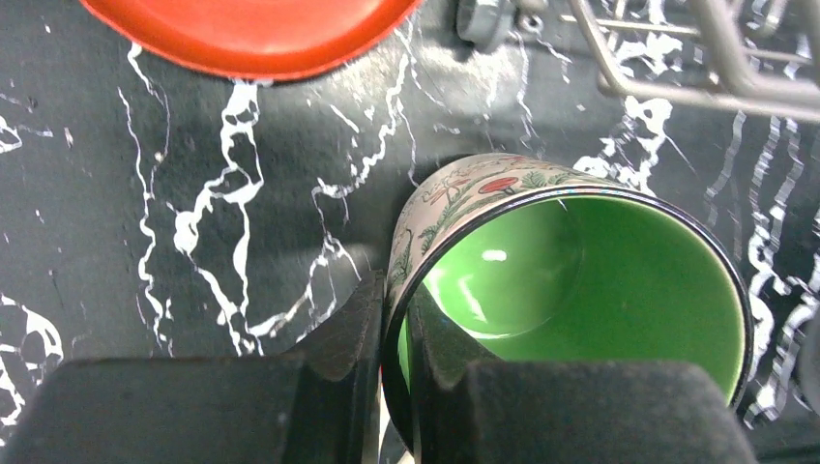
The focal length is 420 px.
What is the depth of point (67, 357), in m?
0.213
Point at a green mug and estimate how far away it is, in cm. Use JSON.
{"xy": [571, 270], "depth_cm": 18.2}
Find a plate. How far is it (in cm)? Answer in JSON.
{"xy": [248, 39], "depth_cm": 18.6}
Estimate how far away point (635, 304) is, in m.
0.145
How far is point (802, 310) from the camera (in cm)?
30.2
